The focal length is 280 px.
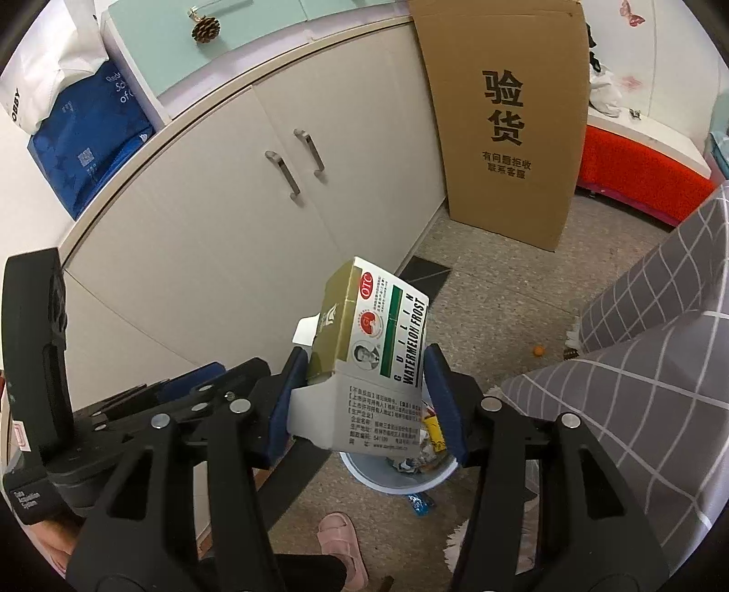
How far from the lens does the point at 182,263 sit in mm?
358

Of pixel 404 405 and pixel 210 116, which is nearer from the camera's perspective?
pixel 404 405

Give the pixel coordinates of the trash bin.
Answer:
(387, 477)

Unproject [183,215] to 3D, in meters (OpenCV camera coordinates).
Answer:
(-0.263, -0.094, 0.336)

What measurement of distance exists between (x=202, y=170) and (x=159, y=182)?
0.069 metres

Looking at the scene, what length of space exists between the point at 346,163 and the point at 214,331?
0.428 m

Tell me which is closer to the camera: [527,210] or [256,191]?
[256,191]

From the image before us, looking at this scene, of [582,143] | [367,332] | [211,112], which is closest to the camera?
[367,332]

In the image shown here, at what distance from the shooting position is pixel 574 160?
0.566 meters

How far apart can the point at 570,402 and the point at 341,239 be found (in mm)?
563

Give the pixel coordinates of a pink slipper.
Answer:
(342, 542)

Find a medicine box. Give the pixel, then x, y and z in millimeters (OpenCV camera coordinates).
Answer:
(377, 359), at (4, 30, 103)

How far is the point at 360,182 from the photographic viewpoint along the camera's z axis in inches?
24.62

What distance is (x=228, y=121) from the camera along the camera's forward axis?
33.3 cm

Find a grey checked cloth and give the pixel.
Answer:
(638, 364)

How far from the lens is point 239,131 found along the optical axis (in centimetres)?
35.5

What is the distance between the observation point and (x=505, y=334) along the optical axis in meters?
0.759

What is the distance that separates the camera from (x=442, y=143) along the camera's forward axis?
2.647 feet

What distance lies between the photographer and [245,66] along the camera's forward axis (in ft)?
1.270

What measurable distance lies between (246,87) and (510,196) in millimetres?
811

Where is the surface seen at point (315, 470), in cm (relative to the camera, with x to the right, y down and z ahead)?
(-14.9, 55.8, 67.9)
